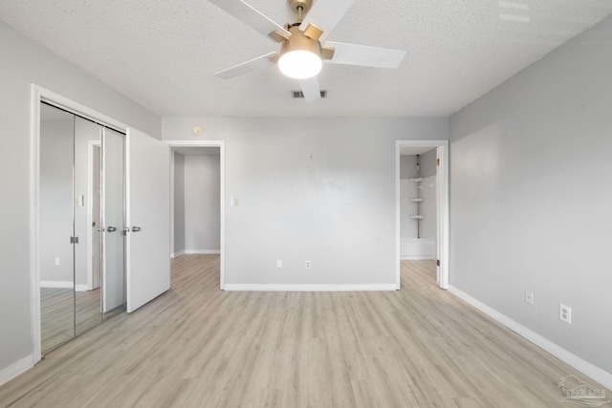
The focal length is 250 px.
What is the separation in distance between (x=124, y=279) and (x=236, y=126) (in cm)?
227

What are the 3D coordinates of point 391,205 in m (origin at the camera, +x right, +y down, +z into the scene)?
(1.17, 0.03, 3.40)

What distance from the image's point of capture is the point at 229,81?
2402 mm

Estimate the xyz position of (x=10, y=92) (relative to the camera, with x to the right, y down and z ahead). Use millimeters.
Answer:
(-1968, -744, 1649)

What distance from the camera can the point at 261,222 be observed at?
11.2 feet

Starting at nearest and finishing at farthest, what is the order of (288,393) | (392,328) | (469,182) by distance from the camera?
(288,393)
(392,328)
(469,182)

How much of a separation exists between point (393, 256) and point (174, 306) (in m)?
2.80

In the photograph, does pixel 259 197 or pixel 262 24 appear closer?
pixel 262 24

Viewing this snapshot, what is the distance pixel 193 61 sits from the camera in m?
2.08

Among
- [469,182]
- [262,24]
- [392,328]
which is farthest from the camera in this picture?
[469,182]

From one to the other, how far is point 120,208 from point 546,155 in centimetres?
405

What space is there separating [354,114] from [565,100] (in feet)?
6.50

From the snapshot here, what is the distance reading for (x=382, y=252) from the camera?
3406 millimetres

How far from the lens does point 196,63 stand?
2.11 meters

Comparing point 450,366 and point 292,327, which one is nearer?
point 450,366

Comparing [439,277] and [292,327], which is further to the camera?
[439,277]

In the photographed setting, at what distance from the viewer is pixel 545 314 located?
2.01 meters

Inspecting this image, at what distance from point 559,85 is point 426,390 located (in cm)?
241

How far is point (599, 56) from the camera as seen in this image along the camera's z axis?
164 centimetres

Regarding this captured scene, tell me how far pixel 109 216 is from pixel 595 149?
4095mm

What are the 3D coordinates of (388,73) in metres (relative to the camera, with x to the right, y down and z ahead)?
(0.75, -1.19, 2.25)

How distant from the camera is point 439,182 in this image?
3.46m

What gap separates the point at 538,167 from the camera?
2.07 metres
